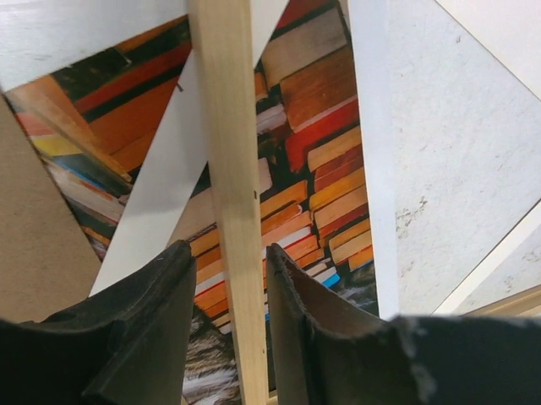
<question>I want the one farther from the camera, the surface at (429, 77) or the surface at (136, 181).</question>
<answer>The surface at (429, 77)</answer>
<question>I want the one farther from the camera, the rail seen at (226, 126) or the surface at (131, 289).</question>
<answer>The rail seen at (226, 126)</answer>
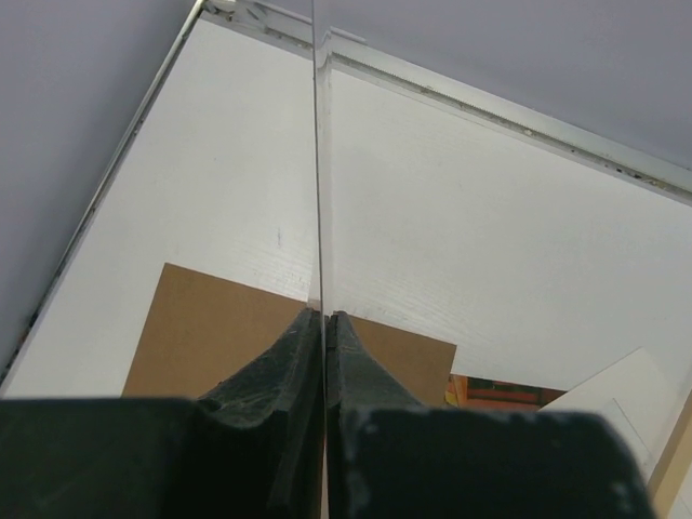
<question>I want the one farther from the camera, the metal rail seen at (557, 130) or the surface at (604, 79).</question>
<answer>The metal rail seen at (557, 130)</answer>
